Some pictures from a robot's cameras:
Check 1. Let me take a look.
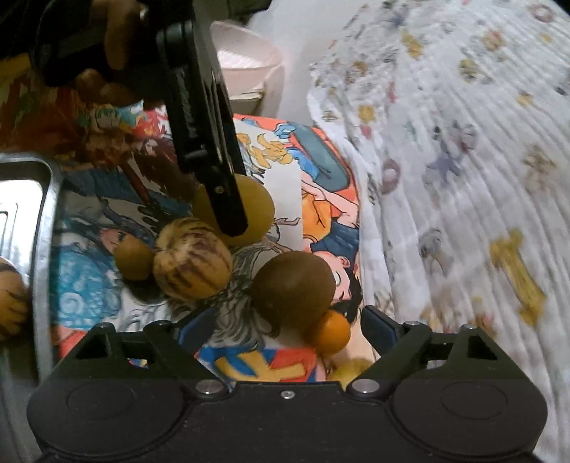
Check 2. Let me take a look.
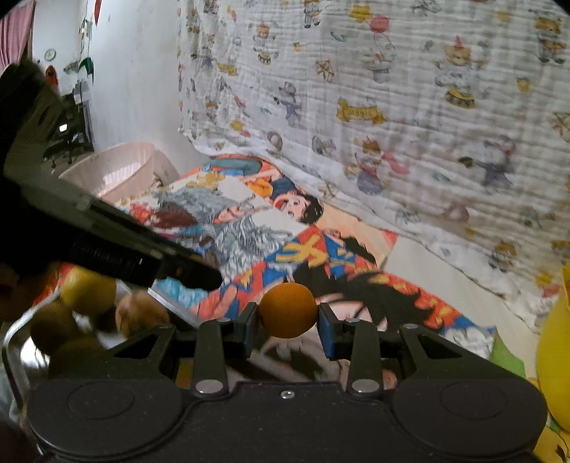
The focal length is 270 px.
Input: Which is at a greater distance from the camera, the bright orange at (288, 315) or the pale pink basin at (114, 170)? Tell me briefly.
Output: The pale pink basin.
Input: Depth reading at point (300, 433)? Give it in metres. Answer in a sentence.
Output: That's 0.042 meters.
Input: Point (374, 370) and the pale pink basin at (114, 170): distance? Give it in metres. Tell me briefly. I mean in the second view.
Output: About 1.312 meters apart.
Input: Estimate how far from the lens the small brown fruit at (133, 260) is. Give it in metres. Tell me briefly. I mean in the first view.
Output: Somewhere near 0.151 meters.
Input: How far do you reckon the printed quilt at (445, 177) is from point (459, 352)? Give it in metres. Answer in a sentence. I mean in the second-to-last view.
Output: The distance is about 0.194 meters.
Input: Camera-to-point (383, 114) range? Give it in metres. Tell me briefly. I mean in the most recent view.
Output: Approximately 0.291 meters.
